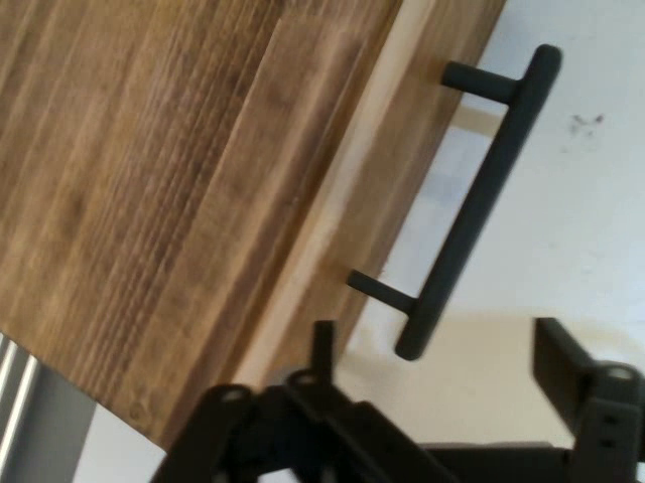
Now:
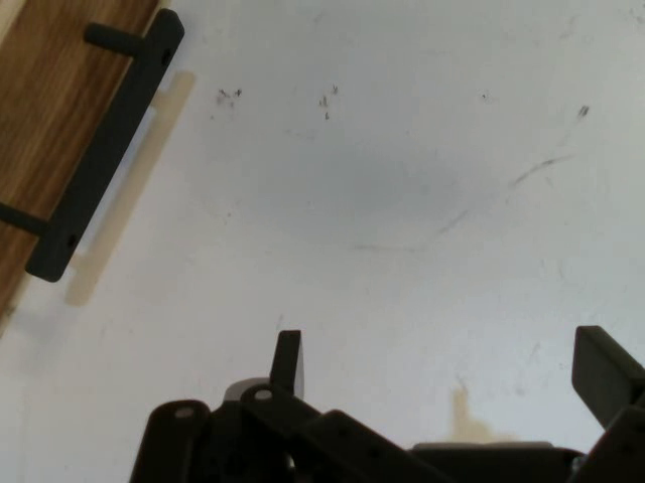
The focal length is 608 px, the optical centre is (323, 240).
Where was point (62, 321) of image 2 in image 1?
[399, 370]
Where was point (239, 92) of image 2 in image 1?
[600, 118]
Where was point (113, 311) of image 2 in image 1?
[453, 367]
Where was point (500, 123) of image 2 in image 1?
out of view
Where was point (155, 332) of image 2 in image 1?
[503, 397]
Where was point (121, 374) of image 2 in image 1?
[467, 437]
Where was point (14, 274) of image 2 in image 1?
[354, 323]
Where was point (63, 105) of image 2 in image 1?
[413, 156]
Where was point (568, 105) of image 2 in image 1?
out of view
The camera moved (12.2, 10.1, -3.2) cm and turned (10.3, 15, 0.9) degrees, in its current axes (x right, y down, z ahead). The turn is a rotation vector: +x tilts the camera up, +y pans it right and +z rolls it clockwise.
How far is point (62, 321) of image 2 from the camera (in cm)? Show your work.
Match in image 1: (399, 370)
Lens distortion: small
Corrected for the turn = (399, 370) rotated by (-10.3, -15, -0.9) degrees = (241, 491)
Disparity in x = 241 - 62 = 179 px
Pixels from centre = 241 - 323 = -82 px
Depth = (focal length * move right - pixels from centre * move ahead) / disparity = (608 * 12.2 - (-82) * (-3.2)) / 179 = (7417.6 - 262.4) / 179 = 7155.2 / 179 = 40.0 cm
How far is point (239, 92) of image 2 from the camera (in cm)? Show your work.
Match in image 1: (600, 118)
Lens distortion: small
Corrected for the turn = (600, 118) rotated by (-10.3, -15, -0.9) degrees = (420, 232)
Disparity in x = 420 - 239 = 181 px
Pixels from centre = 420 - 323 = 97 px
Depth = (focal length * move right - pixels from centre * move ahead) / disparity = (608 * 12.2 - 97 * (-3.2)) / 181 = (7417.6 - (-310.4)) / 181 = 7728 / 181 = 42.7 cm
